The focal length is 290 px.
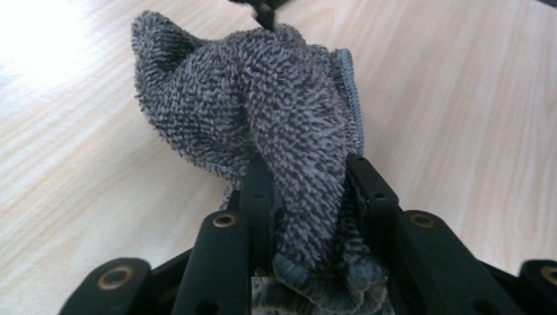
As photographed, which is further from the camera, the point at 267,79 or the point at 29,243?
the point at 29,243

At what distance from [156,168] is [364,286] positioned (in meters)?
0.109

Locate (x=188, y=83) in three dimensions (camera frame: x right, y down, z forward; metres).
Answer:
(-0.028, -0.023, 0.088)

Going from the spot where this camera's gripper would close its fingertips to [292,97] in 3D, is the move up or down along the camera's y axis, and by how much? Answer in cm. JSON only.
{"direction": "up", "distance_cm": 2.5}

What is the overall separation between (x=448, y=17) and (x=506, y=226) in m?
0.174

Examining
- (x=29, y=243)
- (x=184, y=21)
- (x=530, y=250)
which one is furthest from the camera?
(x=184, y=21)

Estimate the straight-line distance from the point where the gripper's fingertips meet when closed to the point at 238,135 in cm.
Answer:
3.5

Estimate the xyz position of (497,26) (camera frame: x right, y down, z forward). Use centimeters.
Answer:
(18.6, -11.2, 24.1)

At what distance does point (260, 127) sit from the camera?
0.270 ft

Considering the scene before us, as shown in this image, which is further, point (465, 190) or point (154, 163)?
point (465, 190)

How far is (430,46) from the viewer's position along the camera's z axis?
215mm

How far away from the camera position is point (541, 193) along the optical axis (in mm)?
171

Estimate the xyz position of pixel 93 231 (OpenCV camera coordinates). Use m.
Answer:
(-0.080, 0.032, 0.122)

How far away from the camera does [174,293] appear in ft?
0.207

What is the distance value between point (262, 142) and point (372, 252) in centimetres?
4.3

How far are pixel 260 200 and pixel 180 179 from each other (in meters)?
0.078

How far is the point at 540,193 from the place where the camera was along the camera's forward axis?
0.170 m

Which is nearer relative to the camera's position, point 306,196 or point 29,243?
point 306,196

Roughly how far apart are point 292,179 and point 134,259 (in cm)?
4.2

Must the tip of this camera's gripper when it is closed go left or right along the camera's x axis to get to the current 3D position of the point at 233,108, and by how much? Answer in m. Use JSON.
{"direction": "left", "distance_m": 0.023}

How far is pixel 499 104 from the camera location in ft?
0.653

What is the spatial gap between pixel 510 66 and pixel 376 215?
230 millimetres

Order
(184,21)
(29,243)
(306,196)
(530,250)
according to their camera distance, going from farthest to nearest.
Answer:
(184,21) → (530,250) → (29,243) → (306,196)

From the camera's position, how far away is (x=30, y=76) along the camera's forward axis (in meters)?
0.149

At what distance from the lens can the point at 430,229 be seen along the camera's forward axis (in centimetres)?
6.8

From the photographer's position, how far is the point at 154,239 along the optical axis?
0.125 metres

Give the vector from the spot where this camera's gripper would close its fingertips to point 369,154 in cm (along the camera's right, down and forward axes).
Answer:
(4.2, -0.9, 4.9)
